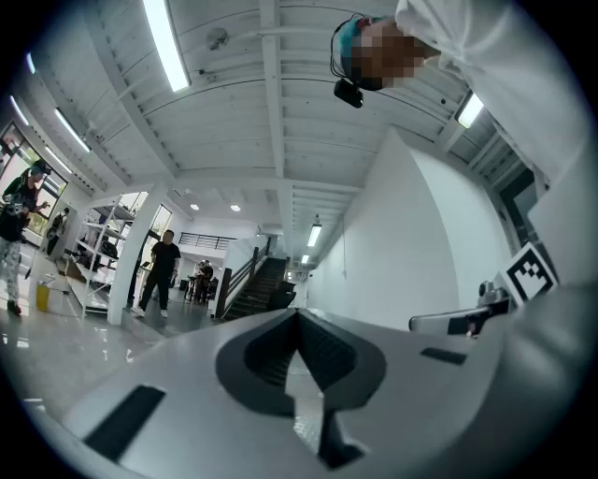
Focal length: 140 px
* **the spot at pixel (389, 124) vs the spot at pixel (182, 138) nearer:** The spot at pixel (389, 124).
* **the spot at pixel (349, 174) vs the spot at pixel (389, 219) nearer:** The spot at pixel (389, 219).
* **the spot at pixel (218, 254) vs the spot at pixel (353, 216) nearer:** The spot at pixel (353, 216).
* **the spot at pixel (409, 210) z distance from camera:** 0.99 meters.
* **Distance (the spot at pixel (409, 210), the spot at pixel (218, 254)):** 5.85 meters.
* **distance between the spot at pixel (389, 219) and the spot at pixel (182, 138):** 2.86 meters.
